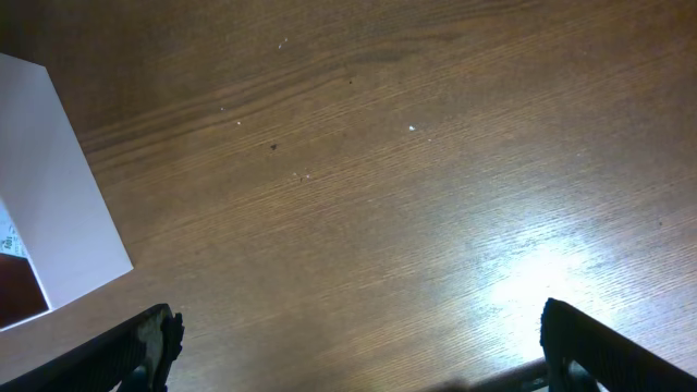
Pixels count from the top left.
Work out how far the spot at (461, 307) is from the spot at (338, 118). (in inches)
About 8.2 inches.
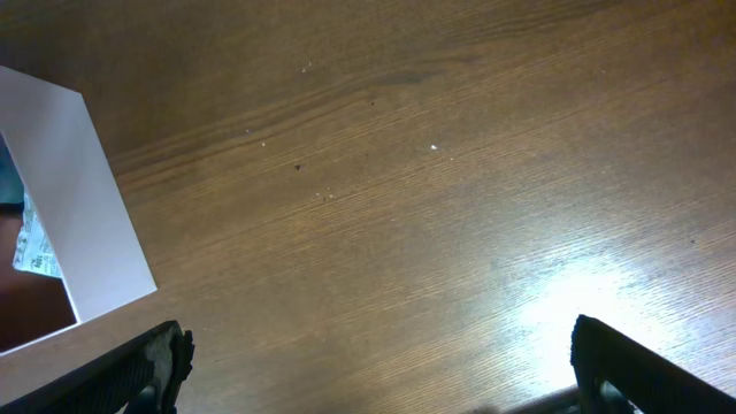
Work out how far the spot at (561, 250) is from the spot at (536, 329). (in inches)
About 3.0 inches.
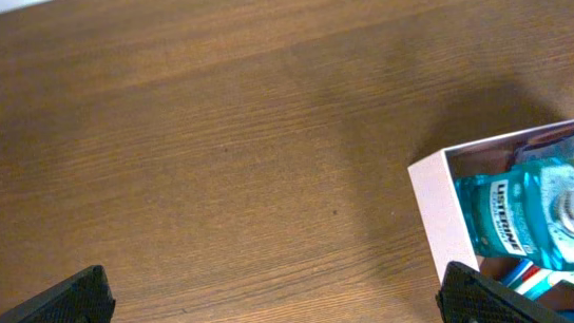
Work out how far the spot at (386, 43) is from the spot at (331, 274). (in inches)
About 10.4 inches.
